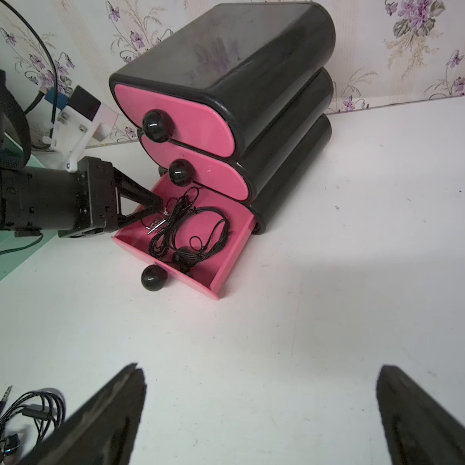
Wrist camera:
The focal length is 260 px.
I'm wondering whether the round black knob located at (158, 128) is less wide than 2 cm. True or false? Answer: False
